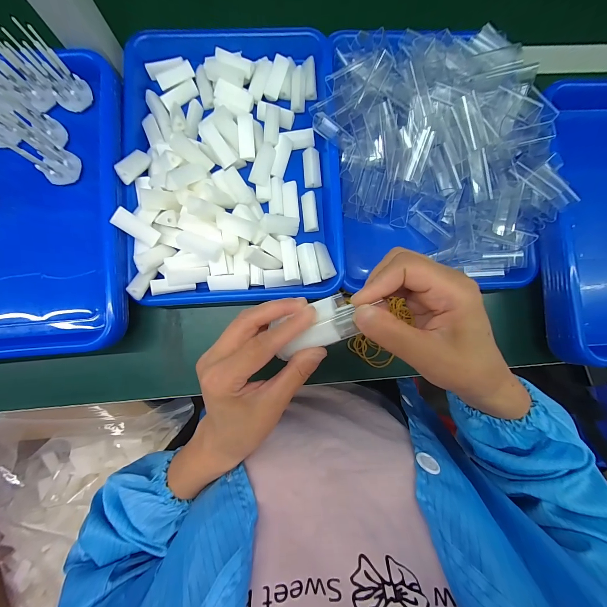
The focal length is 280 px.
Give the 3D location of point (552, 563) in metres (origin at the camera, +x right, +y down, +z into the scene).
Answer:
(0.177, 0.185, 0.197)

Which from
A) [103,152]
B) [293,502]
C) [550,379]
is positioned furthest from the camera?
[550,379]

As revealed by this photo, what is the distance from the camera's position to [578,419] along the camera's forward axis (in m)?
0.624

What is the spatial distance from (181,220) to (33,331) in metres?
0.199

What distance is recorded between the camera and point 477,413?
0.748ft

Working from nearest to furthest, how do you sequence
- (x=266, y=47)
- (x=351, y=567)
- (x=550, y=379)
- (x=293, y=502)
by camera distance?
(x=351, y=567) < (x=293, y=502) < (x=266, y=47) < (x=550, y=379)

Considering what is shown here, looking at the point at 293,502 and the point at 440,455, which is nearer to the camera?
the point at 293,502

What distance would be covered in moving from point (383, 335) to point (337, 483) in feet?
0.422

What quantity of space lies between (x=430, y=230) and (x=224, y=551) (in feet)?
1.199

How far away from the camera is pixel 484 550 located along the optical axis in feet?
0.600

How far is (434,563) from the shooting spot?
177 mm

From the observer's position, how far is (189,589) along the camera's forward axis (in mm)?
169

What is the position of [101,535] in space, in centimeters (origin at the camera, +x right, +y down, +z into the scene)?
(-18.6, 21.3, 25.5)

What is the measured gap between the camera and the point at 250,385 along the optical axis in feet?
0.681

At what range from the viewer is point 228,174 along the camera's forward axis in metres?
0.322

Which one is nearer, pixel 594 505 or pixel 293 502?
pixel 293 502

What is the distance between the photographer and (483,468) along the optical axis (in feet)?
0.936

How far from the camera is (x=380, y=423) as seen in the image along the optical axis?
0.996ft

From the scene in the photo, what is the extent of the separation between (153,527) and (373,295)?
0.273 metres

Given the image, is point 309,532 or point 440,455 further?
point 440,455

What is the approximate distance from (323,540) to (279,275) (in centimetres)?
24.0

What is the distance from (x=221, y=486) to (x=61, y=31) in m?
0.486

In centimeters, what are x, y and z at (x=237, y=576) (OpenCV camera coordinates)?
(-3.9, 16.1, 16.3)
